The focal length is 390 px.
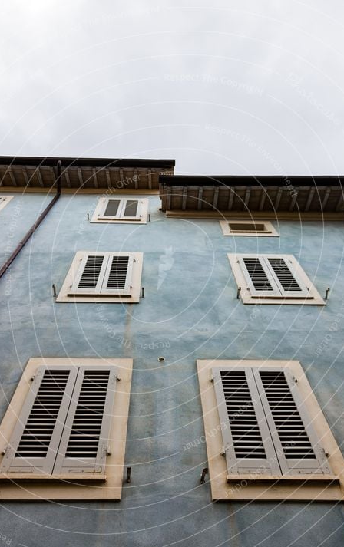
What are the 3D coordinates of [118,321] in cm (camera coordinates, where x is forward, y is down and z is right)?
(867, 108, -120)

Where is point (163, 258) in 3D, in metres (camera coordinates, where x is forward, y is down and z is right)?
(11.23, -0.42, -0.26)

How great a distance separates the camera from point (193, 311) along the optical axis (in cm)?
908

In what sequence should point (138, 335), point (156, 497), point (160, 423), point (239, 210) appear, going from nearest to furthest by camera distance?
point (156, 497), point (160, 423), point (138, 335), point (239, 210)

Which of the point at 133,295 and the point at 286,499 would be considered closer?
the point at 286,499

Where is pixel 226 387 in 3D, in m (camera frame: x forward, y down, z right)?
(7.12, 2.09, 1.01)

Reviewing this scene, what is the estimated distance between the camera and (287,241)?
12536mm

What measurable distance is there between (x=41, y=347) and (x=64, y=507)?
3.41 meters

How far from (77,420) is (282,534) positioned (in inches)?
136

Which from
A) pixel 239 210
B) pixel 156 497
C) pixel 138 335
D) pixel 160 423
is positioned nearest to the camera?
pixel 156 497

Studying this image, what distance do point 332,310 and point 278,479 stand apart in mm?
4810

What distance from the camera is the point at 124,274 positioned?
10.3 m

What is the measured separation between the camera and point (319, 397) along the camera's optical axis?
700 centimetres

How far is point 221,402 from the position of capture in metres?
6.77

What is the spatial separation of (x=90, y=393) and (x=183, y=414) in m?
1.71

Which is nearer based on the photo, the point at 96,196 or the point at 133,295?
the point at 133,295

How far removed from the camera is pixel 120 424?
633cm

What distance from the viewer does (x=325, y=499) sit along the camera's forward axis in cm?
540

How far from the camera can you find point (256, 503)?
5.35 meters

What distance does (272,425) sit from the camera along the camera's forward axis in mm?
6403

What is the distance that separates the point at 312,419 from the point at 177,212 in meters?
9.00

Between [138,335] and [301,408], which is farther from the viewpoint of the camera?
[138,335]

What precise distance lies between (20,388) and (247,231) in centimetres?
882
